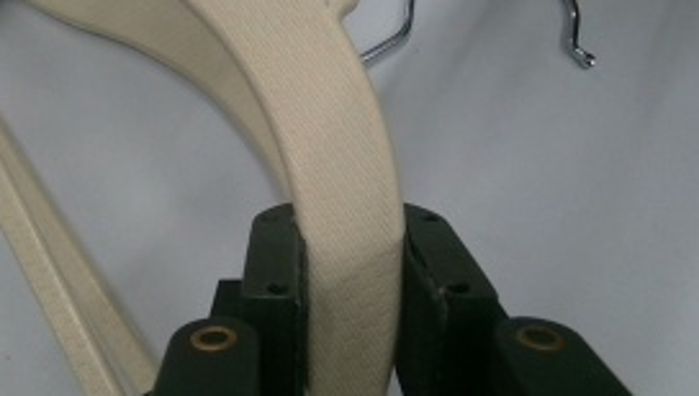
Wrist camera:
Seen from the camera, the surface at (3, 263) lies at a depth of 4.6 inches.
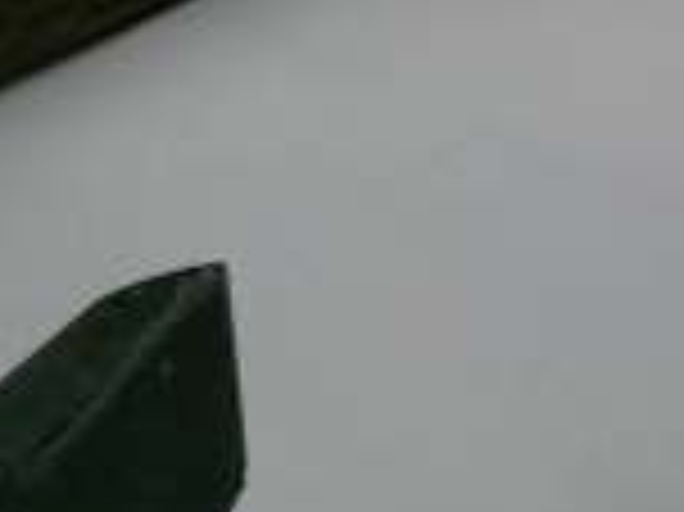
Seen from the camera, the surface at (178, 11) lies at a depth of 18.2 inches.
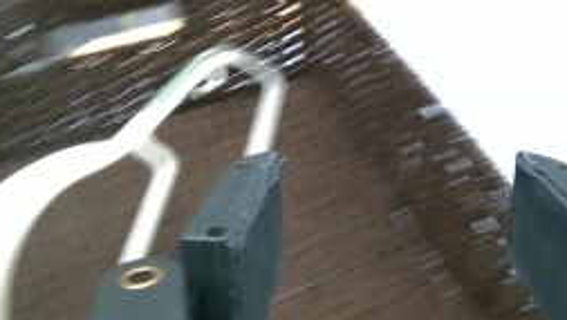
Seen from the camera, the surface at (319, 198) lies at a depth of 13.0 inches.
